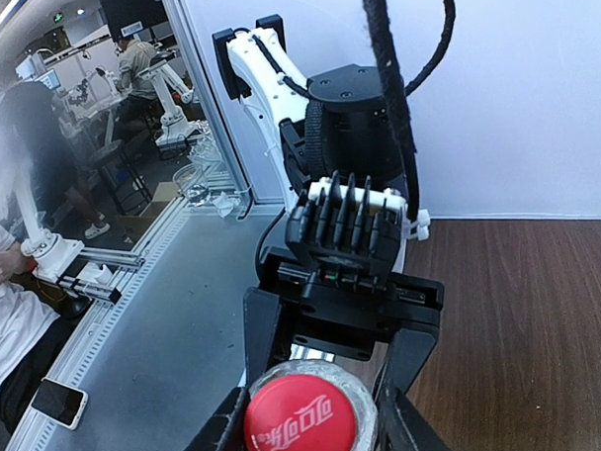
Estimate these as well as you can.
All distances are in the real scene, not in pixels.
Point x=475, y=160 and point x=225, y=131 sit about 51 cm from each other.
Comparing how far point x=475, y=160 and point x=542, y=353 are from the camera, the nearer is point x=542, y=353.
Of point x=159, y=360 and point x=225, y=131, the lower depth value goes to point x=159, y=360.
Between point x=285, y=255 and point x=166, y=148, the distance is 124 cm.
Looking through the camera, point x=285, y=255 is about 18 cm away.
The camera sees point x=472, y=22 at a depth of 40 cm.
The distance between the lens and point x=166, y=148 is 125 cm.
